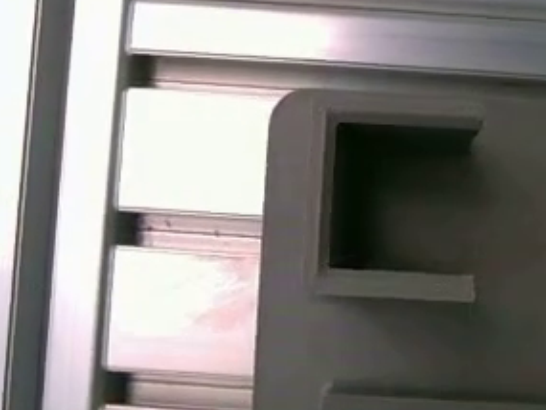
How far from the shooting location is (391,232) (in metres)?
0.181

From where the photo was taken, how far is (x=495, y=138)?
0.180 meters

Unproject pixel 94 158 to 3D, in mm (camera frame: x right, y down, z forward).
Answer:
(-44, -12, 200)

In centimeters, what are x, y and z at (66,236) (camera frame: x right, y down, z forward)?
(-5.1, 0.8, 20.0)

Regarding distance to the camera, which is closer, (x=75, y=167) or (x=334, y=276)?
(x=334, y=276)

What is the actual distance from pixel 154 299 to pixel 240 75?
6.1 cm

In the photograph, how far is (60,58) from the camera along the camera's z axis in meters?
0.205

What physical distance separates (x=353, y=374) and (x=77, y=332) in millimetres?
70

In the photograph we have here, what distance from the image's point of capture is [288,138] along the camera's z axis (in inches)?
7.37

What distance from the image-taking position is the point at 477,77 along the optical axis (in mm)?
186

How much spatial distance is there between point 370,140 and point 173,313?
0.222 feet

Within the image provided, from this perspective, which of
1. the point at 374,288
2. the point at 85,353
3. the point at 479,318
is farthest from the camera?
the point at 85,353

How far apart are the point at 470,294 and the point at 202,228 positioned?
0.080m

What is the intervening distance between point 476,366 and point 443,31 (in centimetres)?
8.4

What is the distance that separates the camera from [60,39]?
205 millimetres

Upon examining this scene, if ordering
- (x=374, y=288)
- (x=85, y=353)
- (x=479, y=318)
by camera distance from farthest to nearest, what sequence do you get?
(x=85, y=353) > (x=479, y=318) > (x=374, y=288)

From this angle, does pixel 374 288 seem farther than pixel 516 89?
No

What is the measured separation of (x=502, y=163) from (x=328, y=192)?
56mm

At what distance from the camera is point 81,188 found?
0.200 meters

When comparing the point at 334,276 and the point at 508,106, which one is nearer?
the point at 334,276

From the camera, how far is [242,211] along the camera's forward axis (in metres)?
0.194

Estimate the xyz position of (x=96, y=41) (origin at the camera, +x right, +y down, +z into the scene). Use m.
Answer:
(-0.044, -0.041, 0.202)

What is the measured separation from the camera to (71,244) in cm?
20.0
